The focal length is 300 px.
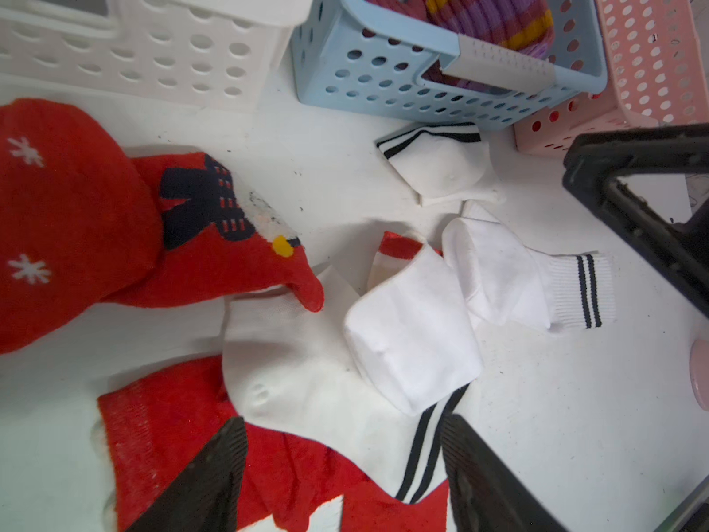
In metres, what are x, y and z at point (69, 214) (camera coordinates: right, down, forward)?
(-0.113, -0.019, 0.115)

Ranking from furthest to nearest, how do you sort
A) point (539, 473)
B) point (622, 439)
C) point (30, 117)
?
1. point (622, 439)
2. point (539, 473)
3. point (30, 117)

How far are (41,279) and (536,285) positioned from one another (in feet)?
1.02

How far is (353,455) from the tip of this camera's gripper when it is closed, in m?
0.09

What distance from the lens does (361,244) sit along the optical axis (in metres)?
0.20

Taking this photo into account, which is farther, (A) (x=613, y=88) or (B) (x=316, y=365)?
(A) (x=613, y=88)

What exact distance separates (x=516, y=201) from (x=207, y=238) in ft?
0.90

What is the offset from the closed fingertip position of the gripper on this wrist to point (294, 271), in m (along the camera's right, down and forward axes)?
(-0.026, -0.047, 0.048)

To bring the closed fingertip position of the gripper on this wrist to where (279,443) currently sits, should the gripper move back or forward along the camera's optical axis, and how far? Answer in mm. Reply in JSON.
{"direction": "forward", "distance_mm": 58}

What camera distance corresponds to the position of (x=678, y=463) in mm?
378

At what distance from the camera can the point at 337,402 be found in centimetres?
16.8

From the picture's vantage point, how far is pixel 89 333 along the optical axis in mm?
135

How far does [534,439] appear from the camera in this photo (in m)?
0.27

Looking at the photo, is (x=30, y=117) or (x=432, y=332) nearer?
(x=30, y=117)

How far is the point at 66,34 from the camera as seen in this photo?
0.346ft

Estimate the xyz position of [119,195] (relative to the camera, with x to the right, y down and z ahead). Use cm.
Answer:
(-10.0, -2.8, 12.4)

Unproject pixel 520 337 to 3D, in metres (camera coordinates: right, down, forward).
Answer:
(0.147, 0.059, 0.270)

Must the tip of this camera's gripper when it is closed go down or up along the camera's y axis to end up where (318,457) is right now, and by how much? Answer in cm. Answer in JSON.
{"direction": "down", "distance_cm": 4.9}

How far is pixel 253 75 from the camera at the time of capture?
14.2 cm

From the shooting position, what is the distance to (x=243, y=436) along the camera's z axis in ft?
0.31

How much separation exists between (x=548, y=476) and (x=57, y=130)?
397 millimetres

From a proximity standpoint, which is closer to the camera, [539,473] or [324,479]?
[324,479]

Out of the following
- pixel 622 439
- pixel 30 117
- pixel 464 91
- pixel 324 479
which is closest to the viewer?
pixel 30 117

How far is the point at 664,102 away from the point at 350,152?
0.39 m

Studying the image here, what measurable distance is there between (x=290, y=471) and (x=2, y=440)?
122mm

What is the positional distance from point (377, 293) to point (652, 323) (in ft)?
1.42

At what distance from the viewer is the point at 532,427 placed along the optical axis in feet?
0.87
